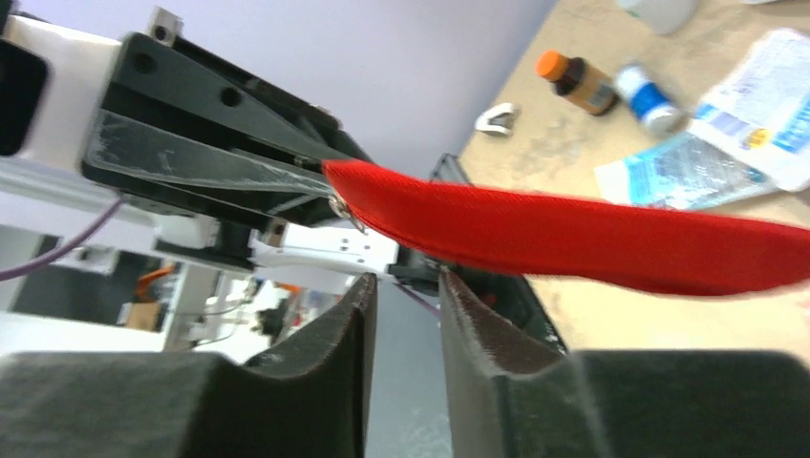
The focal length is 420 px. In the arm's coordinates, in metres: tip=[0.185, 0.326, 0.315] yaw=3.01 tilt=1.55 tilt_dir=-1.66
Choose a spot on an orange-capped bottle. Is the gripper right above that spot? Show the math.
Orange-capped bottle: pixel (581, 83)
Going straight down, the gripper lands at: (804, 391)
Gap right in the picture ≈ -0.025 m
Gap up in the picture ≈ 0.315 m
Picture right, in the arm's axes = (cos(yaw), sin(yaw)) = (cos(3.01), sin(3.01)) = (-0.991, 0.131)
Picture up, in the arm's axes = (-sin(yaw), cos(yaw)) = (-0.131, -0.991)
Move = gap right * picture right + gap up * picture up = -0.025 * (-0.991, 0.131) + 0.315 * (-0.131, -0.991) = (-0.016, -0.315) m
Target = tip + move = (0.185, 0.326) + (-0.016, -0.315) = (0.169, 0.011) m
Length of the move = sqrt((-0.016)^2 + (-0.315)^2) = 0.315 m
Lined up (within 0.02 m)? 0.315 >= 0.02, so no
